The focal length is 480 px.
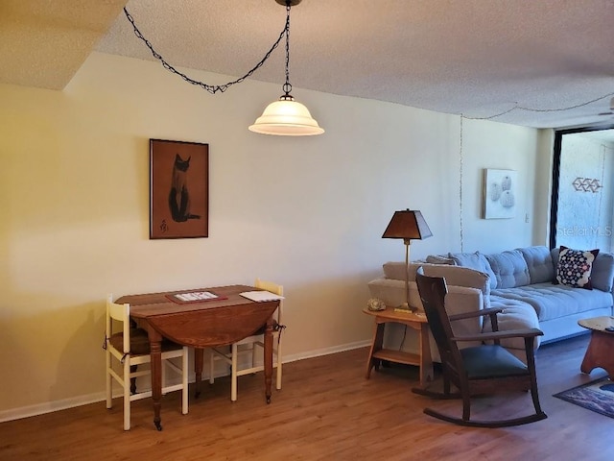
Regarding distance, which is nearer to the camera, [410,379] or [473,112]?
[410,379]

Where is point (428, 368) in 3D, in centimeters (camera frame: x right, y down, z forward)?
(86, 98, 342)

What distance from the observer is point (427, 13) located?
7.81ft

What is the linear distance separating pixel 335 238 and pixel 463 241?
68.9 inches

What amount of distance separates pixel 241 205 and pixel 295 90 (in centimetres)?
106

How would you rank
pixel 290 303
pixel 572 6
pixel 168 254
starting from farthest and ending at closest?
pixel 290 303, pixel 168 254, pixel 572 6

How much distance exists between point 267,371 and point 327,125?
6.90ft

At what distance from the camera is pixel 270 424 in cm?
283

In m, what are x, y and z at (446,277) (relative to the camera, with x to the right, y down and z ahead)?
(1.03, 0.34, 3.54)

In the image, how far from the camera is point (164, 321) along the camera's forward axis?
2703mm

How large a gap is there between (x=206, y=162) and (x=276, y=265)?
99 centimetres

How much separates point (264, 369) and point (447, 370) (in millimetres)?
1175

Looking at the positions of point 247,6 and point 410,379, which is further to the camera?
point 410,379

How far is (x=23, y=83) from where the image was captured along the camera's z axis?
2.77 meters

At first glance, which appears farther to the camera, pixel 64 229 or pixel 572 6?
pixel 64 229

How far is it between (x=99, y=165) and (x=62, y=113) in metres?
0.37

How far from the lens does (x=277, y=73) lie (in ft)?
11.5

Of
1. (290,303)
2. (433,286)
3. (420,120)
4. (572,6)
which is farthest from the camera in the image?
(420,120)

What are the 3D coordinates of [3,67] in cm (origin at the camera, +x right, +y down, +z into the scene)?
(-155, -83, 246)

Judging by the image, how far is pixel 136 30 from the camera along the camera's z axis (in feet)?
8.41

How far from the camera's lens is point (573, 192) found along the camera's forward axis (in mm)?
5805

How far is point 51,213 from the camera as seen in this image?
2.93 metres

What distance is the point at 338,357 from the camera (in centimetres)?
406
